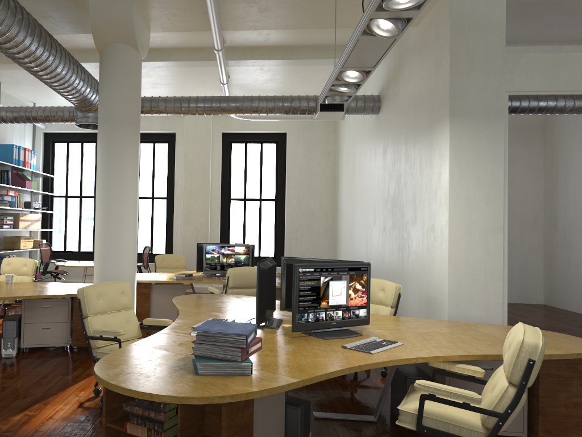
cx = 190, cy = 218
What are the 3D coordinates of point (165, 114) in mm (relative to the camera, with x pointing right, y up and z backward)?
(-428, 1769, -8550)

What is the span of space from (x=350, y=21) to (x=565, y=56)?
2.28 m

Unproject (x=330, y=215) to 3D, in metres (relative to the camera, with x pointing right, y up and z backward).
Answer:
(3.37, 0.08, -12.12)

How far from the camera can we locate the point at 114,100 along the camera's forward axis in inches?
235

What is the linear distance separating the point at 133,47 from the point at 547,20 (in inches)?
219

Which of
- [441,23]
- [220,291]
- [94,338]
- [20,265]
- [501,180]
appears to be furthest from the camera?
[20,265]

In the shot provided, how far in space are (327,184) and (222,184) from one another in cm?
255

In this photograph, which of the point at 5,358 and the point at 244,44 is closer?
the point at 5,358

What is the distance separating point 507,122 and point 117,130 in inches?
165

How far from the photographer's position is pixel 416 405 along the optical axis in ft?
9.78

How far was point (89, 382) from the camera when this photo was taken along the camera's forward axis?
4.96 meters

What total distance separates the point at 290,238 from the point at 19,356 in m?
7.80

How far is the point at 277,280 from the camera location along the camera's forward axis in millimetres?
8124

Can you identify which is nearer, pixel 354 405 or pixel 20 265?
pixel 354 405

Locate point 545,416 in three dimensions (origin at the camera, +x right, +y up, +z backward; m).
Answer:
(2.52, -1.40, -3.57)

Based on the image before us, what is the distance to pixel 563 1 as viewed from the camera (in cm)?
621

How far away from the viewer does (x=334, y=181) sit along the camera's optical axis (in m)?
12.1

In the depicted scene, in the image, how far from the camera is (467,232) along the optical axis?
5.21 metres

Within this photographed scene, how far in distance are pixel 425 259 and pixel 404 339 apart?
2390 mm

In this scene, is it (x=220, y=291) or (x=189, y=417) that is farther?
(x=220, y=291)

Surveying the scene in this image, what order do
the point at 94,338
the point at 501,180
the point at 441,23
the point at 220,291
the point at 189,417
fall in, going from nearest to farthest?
the point at 189,417, the point at 94,338, the point at 501,180, the point at 441,23, the point at 220,291

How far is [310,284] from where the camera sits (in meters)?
3.80

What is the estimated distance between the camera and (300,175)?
12.2 meters
